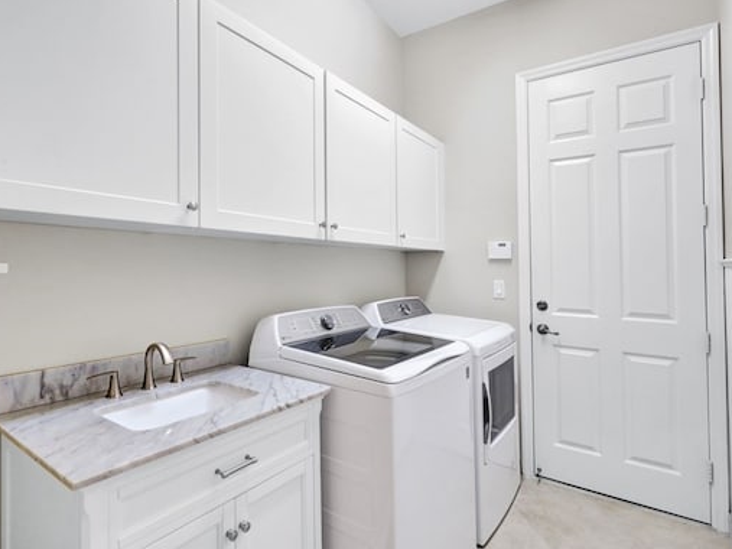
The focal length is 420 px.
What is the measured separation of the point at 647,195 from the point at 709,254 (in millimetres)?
407

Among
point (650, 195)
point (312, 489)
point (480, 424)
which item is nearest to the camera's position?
point (312, 489)

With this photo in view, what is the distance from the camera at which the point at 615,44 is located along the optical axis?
7.78 feet

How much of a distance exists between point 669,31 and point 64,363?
3.07 meters

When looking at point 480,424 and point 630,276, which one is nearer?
point 480,424

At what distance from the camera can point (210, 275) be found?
67.1 inches

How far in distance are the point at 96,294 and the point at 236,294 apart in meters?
0.56

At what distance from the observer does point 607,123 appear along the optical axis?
7.82 feet

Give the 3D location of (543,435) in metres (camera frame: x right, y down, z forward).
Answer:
(1.05, 0.96, 2.54)

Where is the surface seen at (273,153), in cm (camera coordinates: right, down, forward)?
(-35, -45, 156)

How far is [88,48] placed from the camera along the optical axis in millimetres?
1043

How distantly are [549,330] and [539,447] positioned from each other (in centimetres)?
71

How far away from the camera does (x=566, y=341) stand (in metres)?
2.48

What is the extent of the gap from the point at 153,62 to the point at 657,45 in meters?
2.44

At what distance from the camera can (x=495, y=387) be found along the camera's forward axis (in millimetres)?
2122

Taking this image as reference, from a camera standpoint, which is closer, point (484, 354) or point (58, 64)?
point (58, 64)

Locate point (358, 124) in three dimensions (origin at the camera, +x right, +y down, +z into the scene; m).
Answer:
(-0.04, -0.72, 2.03)

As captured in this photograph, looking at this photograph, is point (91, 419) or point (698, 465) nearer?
point (91, 419)

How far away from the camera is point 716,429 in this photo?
2124 mm

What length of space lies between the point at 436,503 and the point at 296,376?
0.71 metres

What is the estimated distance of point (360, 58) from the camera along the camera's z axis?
8.64 ft

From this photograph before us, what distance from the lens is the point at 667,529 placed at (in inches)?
82.7

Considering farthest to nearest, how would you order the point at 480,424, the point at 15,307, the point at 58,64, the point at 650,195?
the point at 650,195, the point at 480,424, the point at 15,307, the point at 58,64
